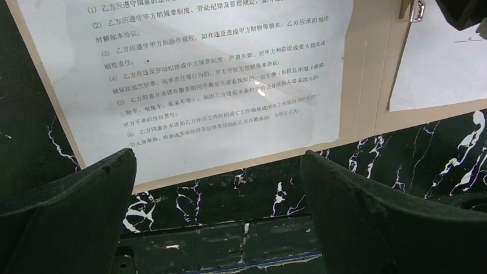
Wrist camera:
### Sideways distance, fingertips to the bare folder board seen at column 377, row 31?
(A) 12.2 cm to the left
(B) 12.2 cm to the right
B

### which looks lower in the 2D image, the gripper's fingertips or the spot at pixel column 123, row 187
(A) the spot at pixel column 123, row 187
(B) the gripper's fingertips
A

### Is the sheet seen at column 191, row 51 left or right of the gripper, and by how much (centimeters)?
1.8 cm to the left

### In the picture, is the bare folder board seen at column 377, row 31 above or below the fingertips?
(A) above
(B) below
A

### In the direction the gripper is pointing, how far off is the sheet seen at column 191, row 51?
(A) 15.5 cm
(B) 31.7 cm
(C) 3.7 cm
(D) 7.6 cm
D

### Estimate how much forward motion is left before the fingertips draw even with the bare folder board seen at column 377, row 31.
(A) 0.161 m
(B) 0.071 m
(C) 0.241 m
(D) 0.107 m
D

